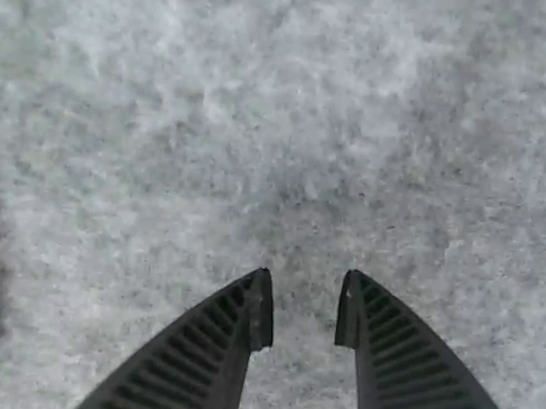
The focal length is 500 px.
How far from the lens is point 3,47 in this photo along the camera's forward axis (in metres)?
0.129

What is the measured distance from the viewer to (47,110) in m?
0.131

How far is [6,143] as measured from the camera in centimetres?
13.2

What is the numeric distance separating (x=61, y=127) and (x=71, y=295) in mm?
43

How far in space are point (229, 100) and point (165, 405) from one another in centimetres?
7.5

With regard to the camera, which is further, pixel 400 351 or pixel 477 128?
pixel 477 128

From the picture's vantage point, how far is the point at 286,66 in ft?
0.427

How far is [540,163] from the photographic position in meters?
0.136

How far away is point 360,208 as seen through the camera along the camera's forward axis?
0.135 m

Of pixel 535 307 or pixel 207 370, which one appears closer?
pixel 207 370

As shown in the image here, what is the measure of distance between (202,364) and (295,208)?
52 millimetres

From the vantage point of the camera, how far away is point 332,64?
0.428ft

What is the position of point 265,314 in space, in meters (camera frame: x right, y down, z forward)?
(-0.002, 0.026, 0.119)

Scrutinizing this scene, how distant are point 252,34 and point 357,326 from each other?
7.7cm

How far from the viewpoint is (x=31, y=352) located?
0.452 feet

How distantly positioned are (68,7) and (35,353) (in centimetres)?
8.8

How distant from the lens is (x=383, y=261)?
0.450ft

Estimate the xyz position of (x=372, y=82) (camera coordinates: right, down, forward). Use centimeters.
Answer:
(2.6, -3.2, 13.1)

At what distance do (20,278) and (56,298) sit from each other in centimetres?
1.0

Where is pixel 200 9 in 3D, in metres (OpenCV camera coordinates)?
(-0.018, -0.049, 0.128)
